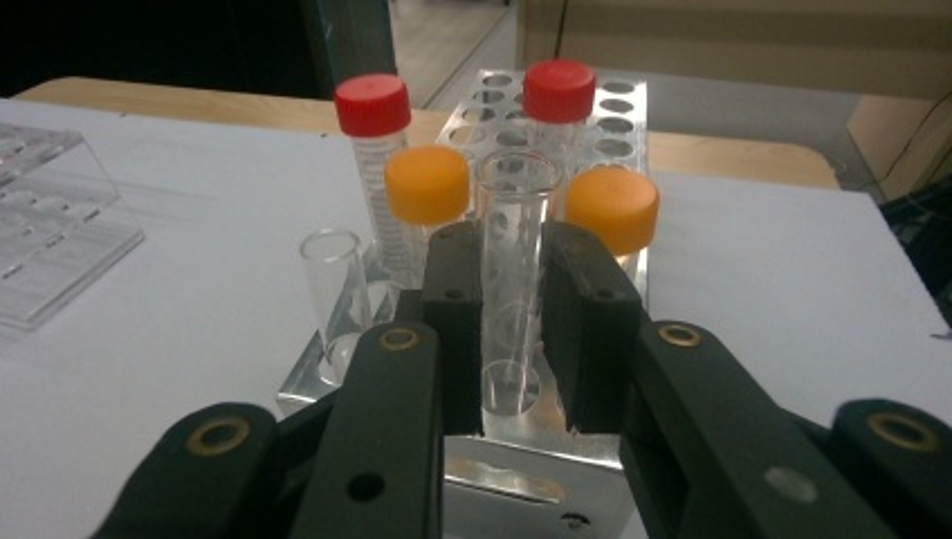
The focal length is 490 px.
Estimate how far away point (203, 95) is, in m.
0.52
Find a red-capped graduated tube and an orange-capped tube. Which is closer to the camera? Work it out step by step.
Red-capped graduated tube: at (560, 79), depth ~ 14.0 cm
Orange-capped tube: at (427, 169), depth ~ 11.7 cm
Comparison: 11.7 < 14.0
Closer to the camera: orange-capped tube
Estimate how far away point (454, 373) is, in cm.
8.0
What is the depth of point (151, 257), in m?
0.29
